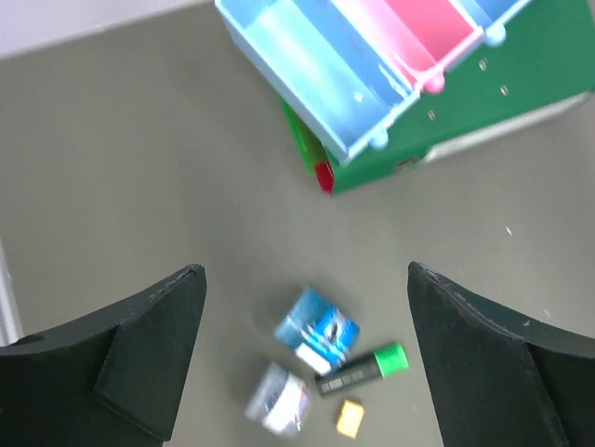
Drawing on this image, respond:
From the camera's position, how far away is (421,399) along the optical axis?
418mm

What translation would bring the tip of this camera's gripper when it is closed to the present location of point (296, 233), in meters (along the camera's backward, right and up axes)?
(-0.285, -0.008, 0.008)

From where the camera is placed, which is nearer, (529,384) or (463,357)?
(529,384)

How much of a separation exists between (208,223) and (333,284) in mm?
165

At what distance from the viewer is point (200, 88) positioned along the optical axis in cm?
44.9

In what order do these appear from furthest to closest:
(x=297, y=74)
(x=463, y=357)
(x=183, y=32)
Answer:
(x=183, y=32), (x=297, y=74), (x=463, y=357)

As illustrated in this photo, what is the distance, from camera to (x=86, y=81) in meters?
0.446

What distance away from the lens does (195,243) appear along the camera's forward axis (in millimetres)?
430

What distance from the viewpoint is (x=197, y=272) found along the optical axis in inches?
5.44

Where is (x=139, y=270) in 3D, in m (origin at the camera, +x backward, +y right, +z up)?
(-0.425, -0.191, -0.054)

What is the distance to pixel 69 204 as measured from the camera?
1.412 feet

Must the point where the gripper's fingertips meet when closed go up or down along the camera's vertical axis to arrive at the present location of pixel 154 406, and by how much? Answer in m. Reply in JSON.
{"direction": "down", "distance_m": 0.032}

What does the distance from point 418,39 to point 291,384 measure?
1.199 ft

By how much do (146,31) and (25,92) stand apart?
0.166m

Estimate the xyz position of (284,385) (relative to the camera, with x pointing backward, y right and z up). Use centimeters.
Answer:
(-37.2, -1.8, -16.5)

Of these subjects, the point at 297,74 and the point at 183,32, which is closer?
the point at 297,74

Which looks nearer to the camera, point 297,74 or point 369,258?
point 297,74

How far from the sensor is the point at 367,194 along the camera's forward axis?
440 mm

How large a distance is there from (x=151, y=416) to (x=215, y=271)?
1.096 feet

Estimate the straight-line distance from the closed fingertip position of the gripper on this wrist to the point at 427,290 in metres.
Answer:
0.049

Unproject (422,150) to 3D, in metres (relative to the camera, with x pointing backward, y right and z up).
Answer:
(-0.379, 0.126, 0.077)

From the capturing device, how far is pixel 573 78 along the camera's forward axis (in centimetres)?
37.5

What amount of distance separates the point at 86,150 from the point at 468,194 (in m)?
0.468

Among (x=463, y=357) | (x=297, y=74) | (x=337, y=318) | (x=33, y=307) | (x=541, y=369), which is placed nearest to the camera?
(x=541, y=369)

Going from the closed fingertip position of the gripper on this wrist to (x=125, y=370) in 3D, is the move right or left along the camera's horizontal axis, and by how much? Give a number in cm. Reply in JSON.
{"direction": "left", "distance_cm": 4.3}

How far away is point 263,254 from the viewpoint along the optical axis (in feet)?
1.412

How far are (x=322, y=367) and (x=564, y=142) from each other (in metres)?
0.407
